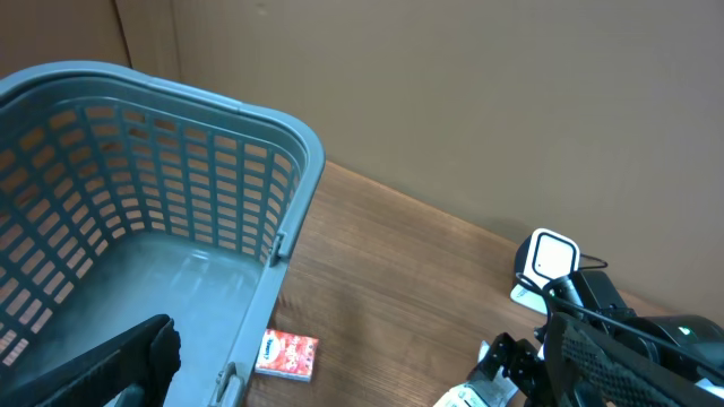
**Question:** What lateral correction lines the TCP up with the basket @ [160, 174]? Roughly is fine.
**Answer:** 10in left

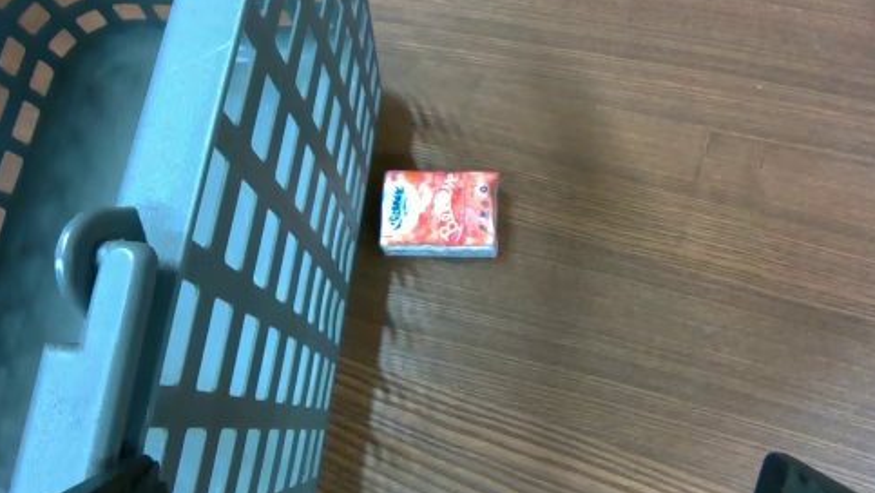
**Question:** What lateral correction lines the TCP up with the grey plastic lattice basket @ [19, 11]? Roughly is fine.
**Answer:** 11in left

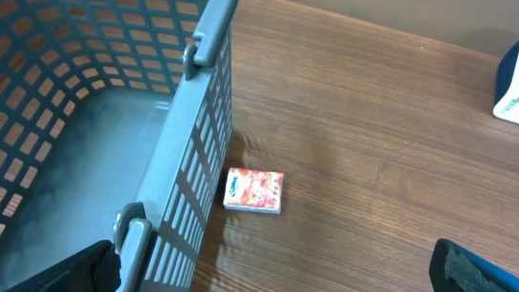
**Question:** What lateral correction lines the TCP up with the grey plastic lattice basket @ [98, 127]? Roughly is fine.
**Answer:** 10in left

